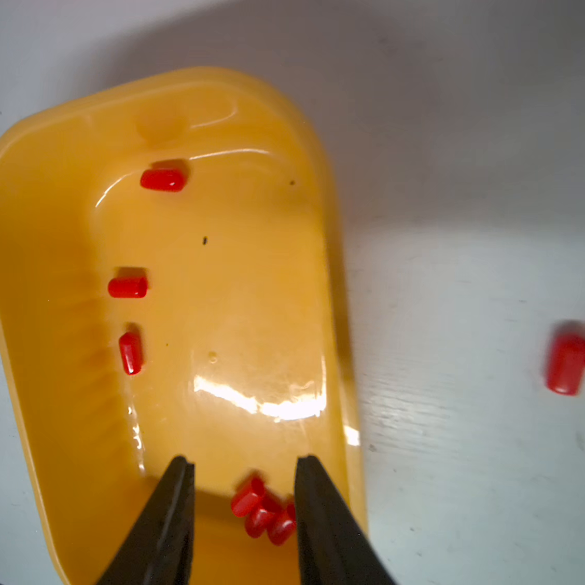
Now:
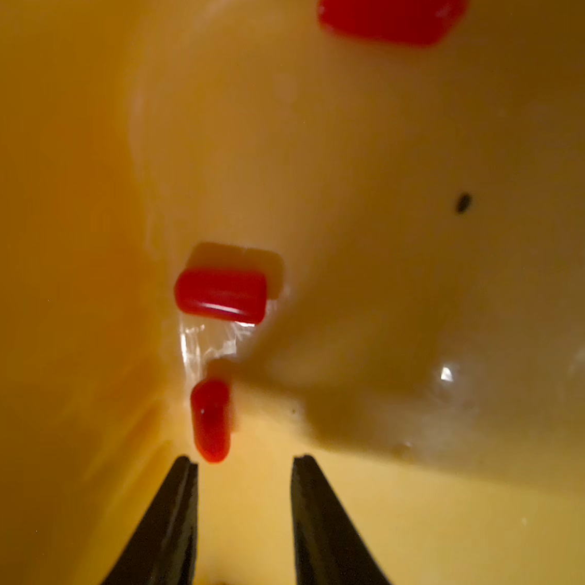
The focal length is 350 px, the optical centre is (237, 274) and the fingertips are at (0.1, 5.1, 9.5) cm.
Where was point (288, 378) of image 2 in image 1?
[161, 325]
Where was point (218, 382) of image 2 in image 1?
[132, 331]
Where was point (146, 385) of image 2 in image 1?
[97, 336]
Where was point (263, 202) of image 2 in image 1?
[139, 244]
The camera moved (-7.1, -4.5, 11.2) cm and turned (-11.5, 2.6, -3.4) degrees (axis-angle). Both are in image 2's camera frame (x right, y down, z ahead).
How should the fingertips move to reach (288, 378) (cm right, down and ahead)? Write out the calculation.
Same point in image 1: (161, 325)
Lens distortion: small
Without the rotation = (161, 325) rotated by (11.5, -2.6, 3.4) degrees = (144, 249)
Shift in x = 144 - 288 = -144 px
Pixels from centre = 144 - 237 = -93 px
Depth = (focal length * move right - pixels from centre * move ahead) / shift = (350 * (-7.1) - (-93) * 11.2) / (-144) = (-2485 - (-1041.6)) / (-144) = -1443.4 / (-144) = 10.0 cm
Right of the camera: about 1.5 cm
Down from the camera: about 2.8 cm
From the fingertips = (right, down, depth) - fingertips = (1.5, 2.8, 10.0) - (0.1, 5.1, 9.5) = (1.4, -2.3, 0.5) cm
Between the fingers? no
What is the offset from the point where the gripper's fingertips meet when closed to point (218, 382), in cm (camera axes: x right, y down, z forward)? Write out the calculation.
Same point in image 1: (132, 331)
Lens distortion: small
Without the rotation = (132, 331) rotated by (11.5, -2.6, 3.4) degrees = (114, 254)
Shift in y = 254 - 382 = -128 px
Pixels from centre = 254 - 274 = -20 px
Depth = (focal length * move down - pixels from centre * move ahead) / shift = (350 * (-4.5) - (-20) * 11.2) / (-128) = (-1575 - (-224)) / (-128) = -1351 / (-128) = 10.6 cm
Right of the camera: about -0.6 cm
Down from the camera: about 3.1 cm
From the fingertips = (right, down, depth) - fingertips = (-0.6, 3.1, 10.6) - (0.1, 5.1, 9.5) = (-0.7, -2.0, 1.1) cm
Between the fingers? no
